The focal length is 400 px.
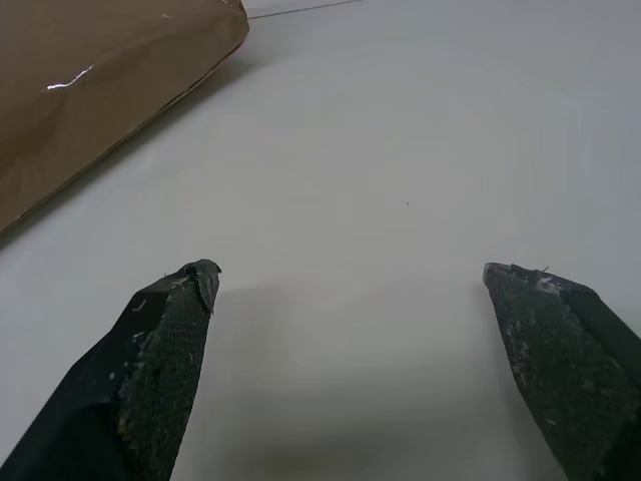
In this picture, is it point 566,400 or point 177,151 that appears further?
point 177,151

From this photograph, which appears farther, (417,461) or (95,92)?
(95,92)

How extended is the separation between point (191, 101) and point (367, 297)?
14.0 centimetres

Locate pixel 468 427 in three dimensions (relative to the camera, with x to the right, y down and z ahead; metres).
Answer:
(0.032, 0.040, 0.086)

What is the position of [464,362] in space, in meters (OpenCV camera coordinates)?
(0.035, 0.029, 0.095)

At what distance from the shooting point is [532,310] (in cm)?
7.8

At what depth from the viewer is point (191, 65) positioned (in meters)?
0.181

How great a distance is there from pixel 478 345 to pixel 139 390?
0.077 metres

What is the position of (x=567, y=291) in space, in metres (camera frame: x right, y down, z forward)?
(0.046, 0.009, 0.072)

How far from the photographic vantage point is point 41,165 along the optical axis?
5.96 inches

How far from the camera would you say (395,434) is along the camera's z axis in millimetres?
87

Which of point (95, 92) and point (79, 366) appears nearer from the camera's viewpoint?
point (79, 366)

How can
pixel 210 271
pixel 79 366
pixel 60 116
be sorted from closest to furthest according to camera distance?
pixel 79 366, pixel 210 271, pixel 60 116

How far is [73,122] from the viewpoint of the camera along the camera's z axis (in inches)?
6.04

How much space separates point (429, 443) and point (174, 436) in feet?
0.173

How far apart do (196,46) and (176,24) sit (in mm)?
12

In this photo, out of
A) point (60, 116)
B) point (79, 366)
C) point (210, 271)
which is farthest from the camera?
point (60, 116)

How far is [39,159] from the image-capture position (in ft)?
0.492

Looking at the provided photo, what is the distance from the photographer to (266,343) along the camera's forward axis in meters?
0.103

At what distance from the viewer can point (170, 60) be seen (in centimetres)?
17.2

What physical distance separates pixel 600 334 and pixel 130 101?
0.181 metres

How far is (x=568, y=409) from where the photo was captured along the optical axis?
0.068 metres

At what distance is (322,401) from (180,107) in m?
0.158
